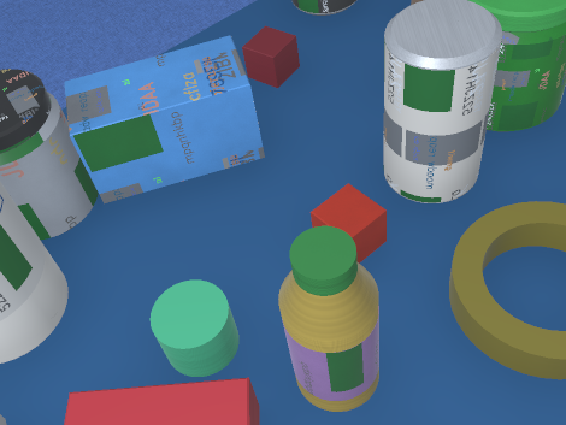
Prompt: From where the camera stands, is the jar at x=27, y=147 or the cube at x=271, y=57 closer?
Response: The jar.

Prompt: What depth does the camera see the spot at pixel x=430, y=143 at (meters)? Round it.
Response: 0.41 m.

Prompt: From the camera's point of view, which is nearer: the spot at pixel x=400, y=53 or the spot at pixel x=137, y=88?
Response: The spot at pixel x=400, y=53.

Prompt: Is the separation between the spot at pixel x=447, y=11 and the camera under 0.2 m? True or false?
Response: False.

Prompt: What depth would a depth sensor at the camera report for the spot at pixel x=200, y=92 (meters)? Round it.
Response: 0.45 m.

